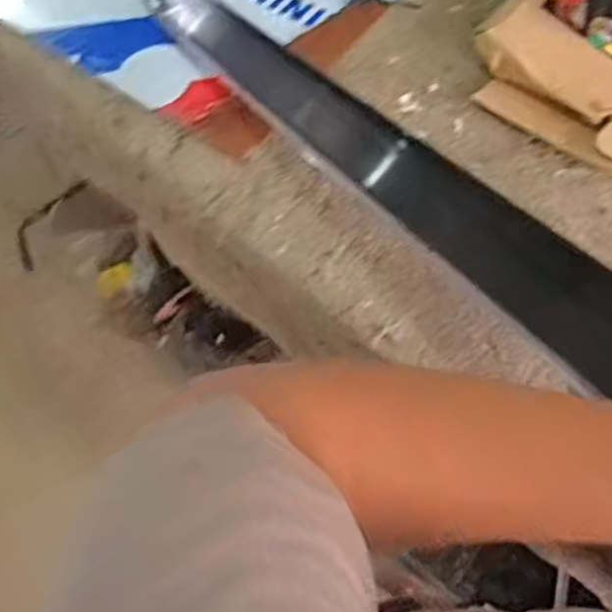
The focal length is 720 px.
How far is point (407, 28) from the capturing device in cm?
89.6

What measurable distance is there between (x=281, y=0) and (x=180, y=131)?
244mm

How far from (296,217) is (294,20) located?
30.3 cm

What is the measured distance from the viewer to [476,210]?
20.00 inches

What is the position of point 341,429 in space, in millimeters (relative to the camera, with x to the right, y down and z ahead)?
(16, 48, 298)

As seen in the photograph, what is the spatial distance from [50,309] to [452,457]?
1.524 m

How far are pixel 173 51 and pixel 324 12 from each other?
0.669ft

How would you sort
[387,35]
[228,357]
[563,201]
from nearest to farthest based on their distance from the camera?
[563,201]
[387,35]
[228,357]

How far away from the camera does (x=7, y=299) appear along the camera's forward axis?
1.759 meters

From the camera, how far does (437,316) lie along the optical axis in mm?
734

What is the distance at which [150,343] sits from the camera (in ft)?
5.110

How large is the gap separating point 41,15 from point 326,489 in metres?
0.957

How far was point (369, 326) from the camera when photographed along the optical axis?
0.742m

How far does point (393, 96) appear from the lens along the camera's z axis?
2.828ft

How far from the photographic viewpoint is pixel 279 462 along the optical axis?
281mm

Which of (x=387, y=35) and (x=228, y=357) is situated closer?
(x=387, y=35)

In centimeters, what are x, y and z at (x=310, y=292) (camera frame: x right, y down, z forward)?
(0.8, -1.7, 77.2)

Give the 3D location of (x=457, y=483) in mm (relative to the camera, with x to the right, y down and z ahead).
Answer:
(61, 69, 292)

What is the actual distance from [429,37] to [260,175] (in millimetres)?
292

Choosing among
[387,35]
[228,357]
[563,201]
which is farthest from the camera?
[228,357]

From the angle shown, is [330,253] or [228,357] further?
[228,357]

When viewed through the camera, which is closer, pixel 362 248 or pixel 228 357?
pixel 362 248

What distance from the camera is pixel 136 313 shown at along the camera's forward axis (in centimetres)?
156.8
